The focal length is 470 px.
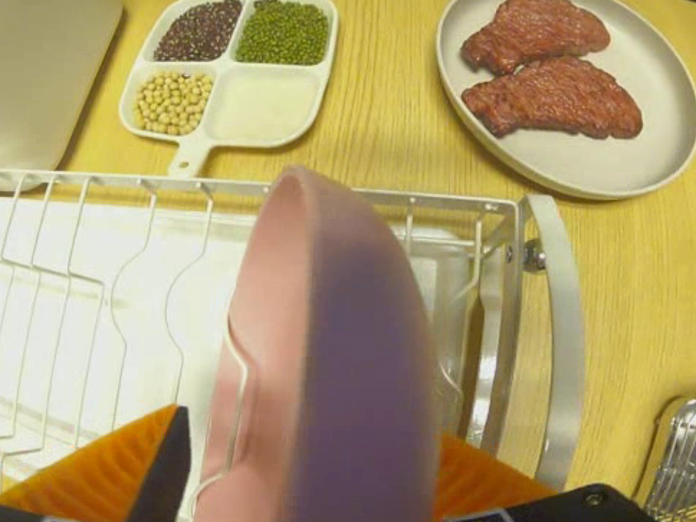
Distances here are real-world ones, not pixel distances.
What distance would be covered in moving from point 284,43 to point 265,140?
9.9 cm

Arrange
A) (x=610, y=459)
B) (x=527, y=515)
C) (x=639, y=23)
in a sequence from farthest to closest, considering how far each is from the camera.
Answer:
(x=639, y=23), (x=610, y=459), (x=527, y=515)

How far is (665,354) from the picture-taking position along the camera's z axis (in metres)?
0.251

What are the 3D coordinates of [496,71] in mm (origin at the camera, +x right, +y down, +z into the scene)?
(108, -147, 293)

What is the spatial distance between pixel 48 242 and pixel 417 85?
0.975ft

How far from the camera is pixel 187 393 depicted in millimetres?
264

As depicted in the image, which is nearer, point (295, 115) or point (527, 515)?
point (527, 515)

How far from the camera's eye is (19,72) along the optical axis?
0.244 m

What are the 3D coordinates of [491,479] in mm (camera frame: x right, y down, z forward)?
(38, 63, 103)

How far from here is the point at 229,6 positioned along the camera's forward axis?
33.5cm

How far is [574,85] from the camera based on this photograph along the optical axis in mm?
277

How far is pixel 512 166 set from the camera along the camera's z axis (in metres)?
0.273

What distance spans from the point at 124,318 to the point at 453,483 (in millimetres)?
243

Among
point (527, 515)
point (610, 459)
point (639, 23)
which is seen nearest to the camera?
point (527, 515)

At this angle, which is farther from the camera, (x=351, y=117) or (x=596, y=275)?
(x=351, y=117)

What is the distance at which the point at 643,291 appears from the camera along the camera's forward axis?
0.859ft

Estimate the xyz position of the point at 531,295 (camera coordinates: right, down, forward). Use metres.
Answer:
(0.111, 0.025, 0.269)

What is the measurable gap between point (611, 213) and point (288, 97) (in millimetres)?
238

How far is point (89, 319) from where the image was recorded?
0.911ft

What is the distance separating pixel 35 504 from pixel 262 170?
26.3cm

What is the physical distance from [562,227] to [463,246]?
0.333 feet

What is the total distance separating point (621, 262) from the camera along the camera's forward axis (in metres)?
0.267

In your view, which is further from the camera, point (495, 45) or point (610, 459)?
point (495, 45)
